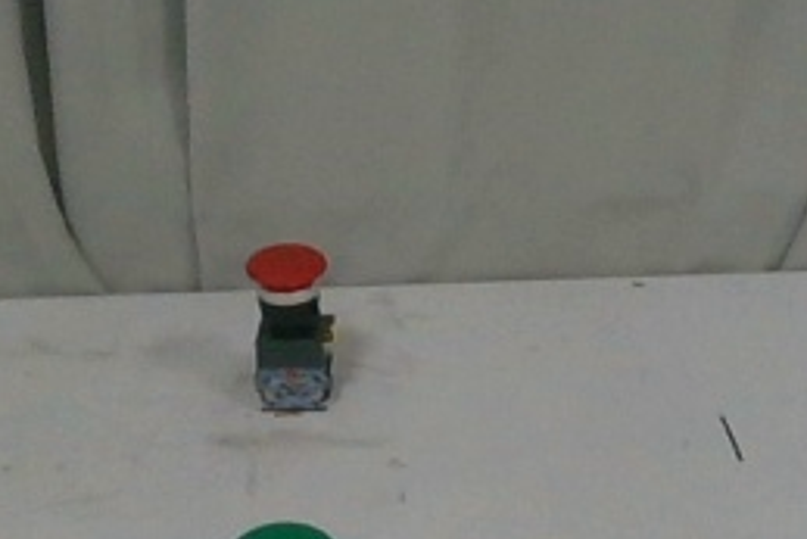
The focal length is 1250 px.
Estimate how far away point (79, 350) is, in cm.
66.2
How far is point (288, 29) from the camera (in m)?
0.61
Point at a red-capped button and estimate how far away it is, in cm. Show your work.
Position in the image: (281, 266)
Edges: (247, 267), (325, 267)
Size in pixels = 325 − 247 = 78 px
Actual size ≈ 3.6 cm
Distance = focal length × actual size ÷ size in pixels = 1250 × 3.6 ÷ 78 = 57.7 cm
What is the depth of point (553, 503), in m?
0.54
